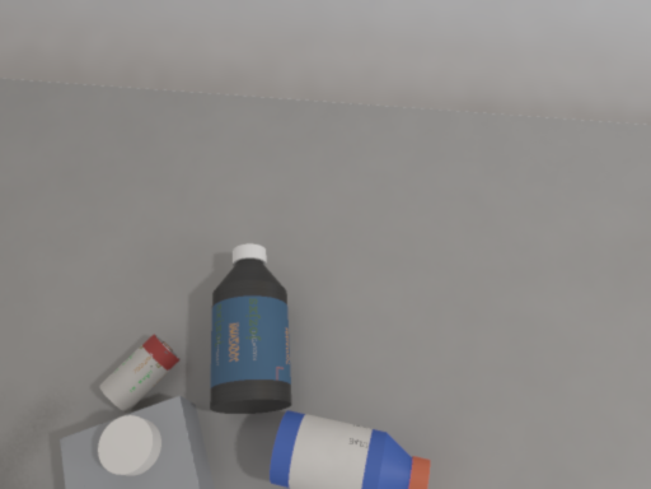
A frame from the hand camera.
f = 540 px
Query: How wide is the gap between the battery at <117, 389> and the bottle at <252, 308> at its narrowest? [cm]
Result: approx. 3.6 cm
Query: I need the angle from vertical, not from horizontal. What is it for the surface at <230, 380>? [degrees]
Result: approx. 73 deg
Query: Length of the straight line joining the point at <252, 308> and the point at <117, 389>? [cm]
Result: approx. 13.4 cm
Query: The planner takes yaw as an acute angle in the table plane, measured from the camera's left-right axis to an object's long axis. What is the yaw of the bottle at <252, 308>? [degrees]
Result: approx. 86 deg
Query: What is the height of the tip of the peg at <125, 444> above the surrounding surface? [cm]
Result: approx. 1.8 cm
